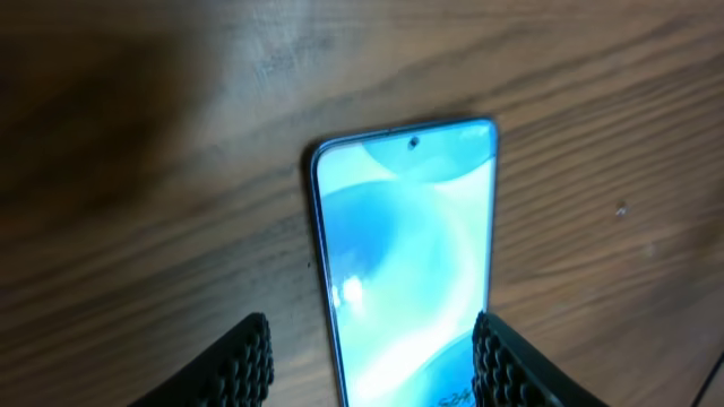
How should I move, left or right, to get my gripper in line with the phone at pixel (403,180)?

Right

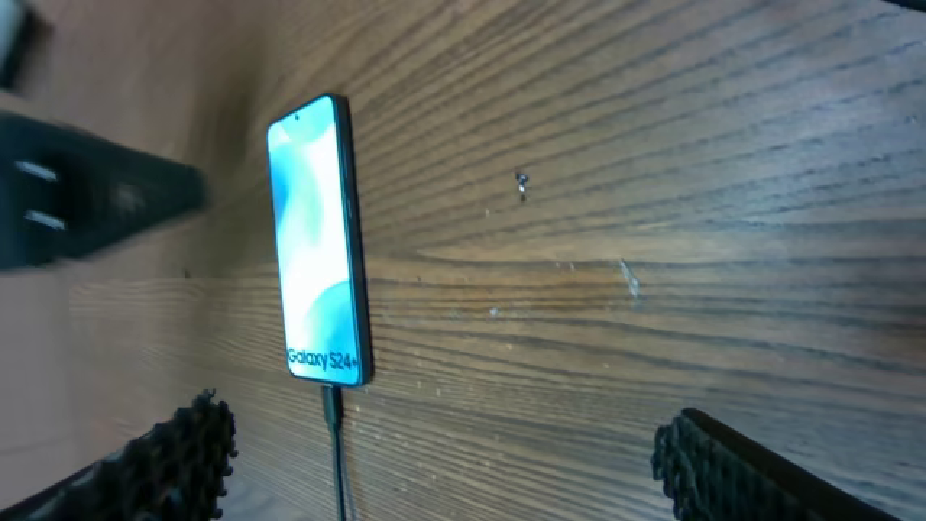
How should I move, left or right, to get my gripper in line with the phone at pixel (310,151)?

Left

